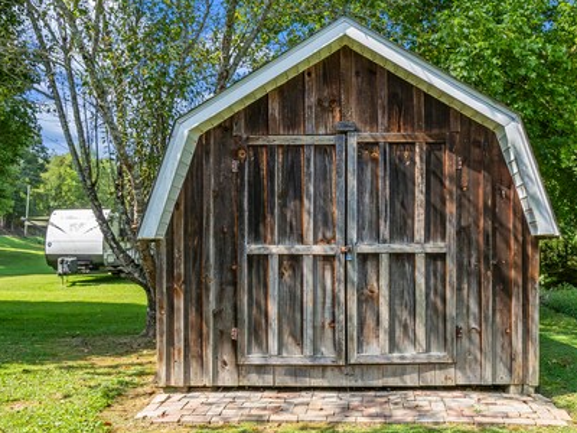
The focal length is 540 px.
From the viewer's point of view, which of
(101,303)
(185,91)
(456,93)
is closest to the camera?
(456,93)

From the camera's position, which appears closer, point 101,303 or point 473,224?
point 473,224

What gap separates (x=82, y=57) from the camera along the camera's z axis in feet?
24.5

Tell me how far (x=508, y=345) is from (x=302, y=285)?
2.35m

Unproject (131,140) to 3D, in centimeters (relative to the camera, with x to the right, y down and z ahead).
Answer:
(-218, -106, 797)

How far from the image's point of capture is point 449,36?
34.0 feet

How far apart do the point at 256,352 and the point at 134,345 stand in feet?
11.7

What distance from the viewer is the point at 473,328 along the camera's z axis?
5653 mm

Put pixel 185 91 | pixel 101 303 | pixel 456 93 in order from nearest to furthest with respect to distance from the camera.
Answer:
pixel 456 93
pixel 185 91
pixel 101 303

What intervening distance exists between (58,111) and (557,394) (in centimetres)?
753

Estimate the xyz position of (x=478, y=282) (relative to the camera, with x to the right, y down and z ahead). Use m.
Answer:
(2.07, 0.71, 5.67)

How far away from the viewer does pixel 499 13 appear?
10644 mm

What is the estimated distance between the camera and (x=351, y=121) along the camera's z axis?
592 cm

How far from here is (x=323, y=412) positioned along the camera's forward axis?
5238mm

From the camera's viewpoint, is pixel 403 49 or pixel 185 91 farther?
pixel 185 91

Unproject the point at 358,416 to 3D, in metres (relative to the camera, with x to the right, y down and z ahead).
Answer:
(0.68, 1.93, 5.10)

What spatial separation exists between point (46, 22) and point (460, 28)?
691cm

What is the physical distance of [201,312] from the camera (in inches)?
236

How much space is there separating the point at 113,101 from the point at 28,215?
2168 inches

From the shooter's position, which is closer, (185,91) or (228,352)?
(228,352)

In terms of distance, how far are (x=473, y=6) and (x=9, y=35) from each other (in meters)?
8.01

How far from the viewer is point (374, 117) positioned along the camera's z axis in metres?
5.90

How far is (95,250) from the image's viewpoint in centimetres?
2281
